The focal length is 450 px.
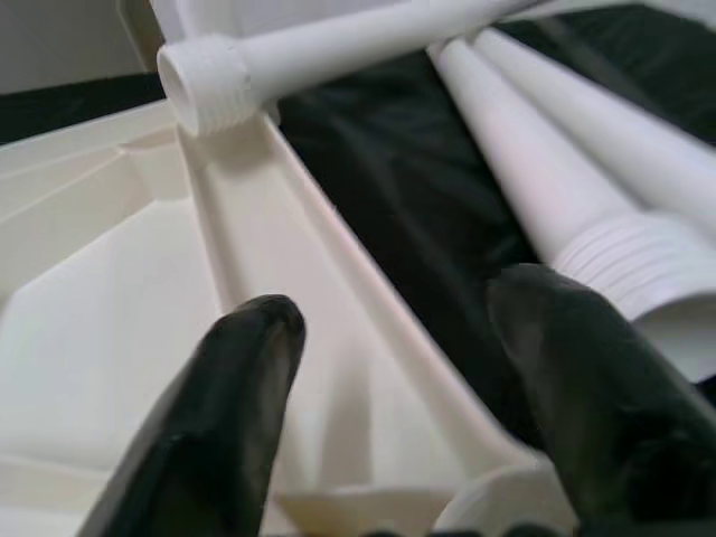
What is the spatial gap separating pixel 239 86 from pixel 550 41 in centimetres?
28.9

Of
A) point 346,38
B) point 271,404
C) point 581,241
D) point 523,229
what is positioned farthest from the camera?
point 346,38

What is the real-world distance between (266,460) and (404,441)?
0.077m

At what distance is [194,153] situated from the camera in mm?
262

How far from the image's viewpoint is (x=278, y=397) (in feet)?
0.265

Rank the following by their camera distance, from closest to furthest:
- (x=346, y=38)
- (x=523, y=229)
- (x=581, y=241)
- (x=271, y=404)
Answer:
(x=271, y=404)
(x=581, y=241)
(x=523, y=229)
(x=346, y=38)

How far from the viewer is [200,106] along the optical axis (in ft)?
0.764

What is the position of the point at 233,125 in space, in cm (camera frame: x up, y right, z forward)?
(7.9, -7.2, 26.1)

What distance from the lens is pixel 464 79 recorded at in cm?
28.8

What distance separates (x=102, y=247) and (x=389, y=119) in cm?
19.9

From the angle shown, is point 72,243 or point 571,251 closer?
point 571,251

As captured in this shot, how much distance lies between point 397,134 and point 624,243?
192 mm

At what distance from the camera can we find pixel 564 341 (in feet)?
0.232

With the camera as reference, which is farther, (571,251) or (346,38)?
(346,38)

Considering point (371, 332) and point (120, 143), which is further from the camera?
point (120, 143)

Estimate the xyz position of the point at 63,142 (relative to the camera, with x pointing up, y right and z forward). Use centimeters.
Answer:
(6.6, -16.1, 24.5)

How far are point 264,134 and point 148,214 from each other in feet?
0.270

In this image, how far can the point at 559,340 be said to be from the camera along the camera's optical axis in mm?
72

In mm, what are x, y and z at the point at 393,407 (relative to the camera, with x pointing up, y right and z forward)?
(-48, 11, 150)

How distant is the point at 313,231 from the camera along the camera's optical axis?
0.220 metres

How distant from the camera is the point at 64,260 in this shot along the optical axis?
24.3 cm

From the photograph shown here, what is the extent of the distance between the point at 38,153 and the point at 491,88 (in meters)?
0.249

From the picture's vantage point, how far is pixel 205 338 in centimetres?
7.6
